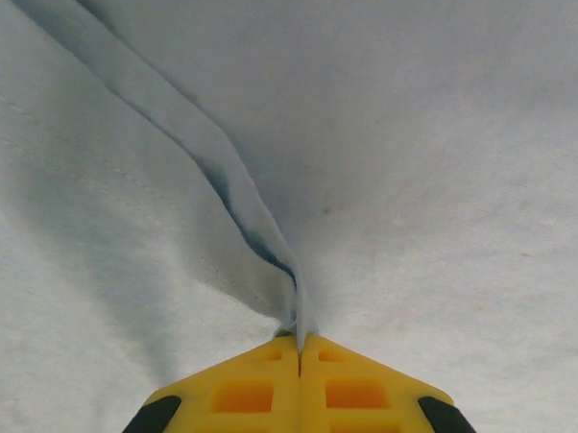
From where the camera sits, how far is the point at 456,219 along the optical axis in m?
0.111

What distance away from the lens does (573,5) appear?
89mm

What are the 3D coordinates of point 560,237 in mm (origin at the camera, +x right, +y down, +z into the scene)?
(86, 7, 116)

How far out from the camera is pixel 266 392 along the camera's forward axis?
71 mm

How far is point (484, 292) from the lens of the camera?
0.405 ft

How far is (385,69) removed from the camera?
0.092 m

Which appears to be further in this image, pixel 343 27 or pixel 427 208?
pixel 427 208

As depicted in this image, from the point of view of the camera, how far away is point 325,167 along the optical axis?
102mm

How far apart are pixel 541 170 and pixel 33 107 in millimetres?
134

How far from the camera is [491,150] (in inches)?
4.04

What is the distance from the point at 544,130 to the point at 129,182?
4.41 inches

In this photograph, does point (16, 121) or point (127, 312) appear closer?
point (16, 121)

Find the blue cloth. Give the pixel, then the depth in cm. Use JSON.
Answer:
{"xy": [414, 132], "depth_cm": 9.9}

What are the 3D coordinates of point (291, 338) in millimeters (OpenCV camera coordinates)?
(1, 28, 87)

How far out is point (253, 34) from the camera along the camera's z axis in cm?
8.7

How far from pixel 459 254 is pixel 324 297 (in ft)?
0.146
